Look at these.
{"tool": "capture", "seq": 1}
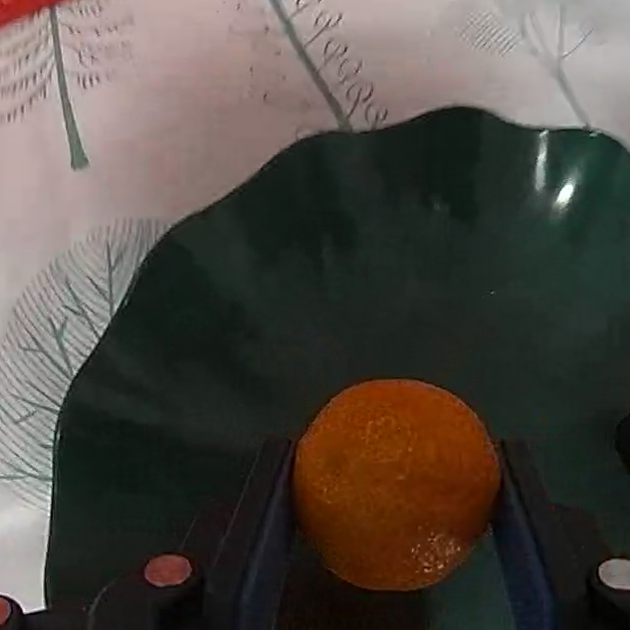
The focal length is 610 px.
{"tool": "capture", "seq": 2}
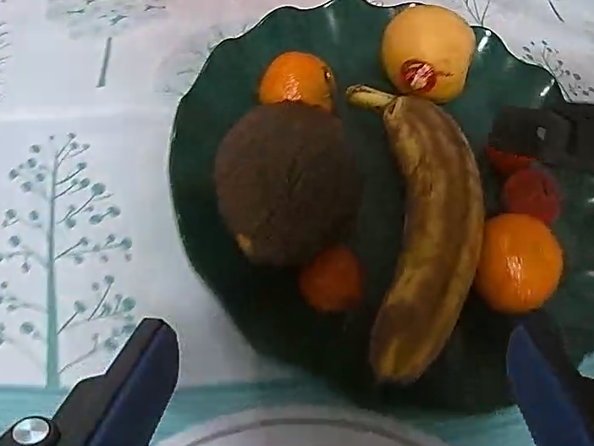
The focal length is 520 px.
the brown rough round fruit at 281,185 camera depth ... 191 mm
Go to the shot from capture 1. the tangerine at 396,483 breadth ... 37 mm
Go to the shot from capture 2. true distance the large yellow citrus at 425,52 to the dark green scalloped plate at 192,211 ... 146 mm
